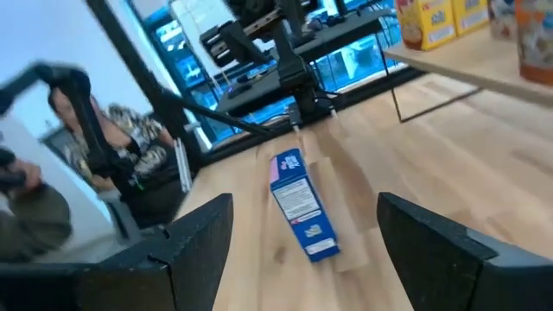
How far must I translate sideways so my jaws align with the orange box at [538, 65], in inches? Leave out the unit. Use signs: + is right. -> 6.9
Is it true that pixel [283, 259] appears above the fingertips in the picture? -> No
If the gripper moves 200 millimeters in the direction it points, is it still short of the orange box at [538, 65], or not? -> No
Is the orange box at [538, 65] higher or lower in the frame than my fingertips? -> Higher
